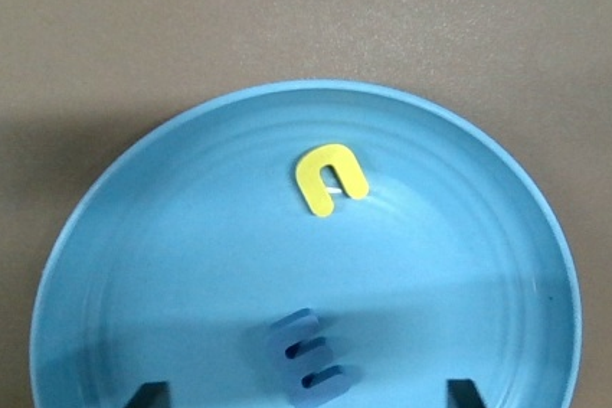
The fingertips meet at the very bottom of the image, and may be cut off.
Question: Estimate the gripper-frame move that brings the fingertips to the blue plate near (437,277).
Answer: My fingers reach the blue plate once I move 2 inches right, 1 inch up and 2 inches forward.

